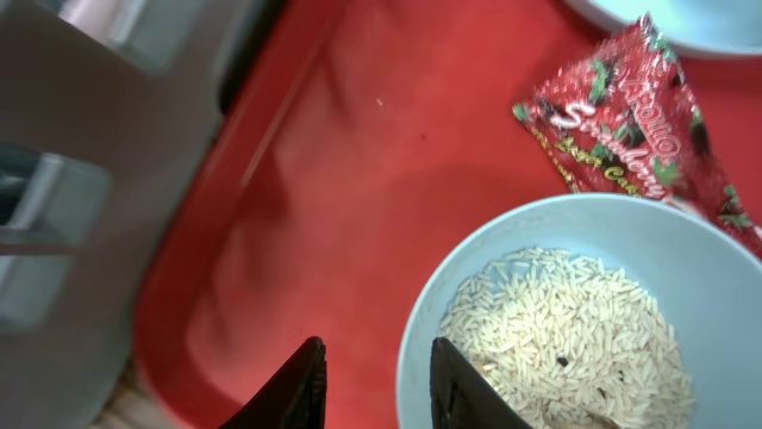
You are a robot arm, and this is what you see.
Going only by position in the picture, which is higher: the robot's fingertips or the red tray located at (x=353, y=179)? the red tray located at (x=353, y=179)
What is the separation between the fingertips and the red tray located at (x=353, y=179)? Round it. 4 in
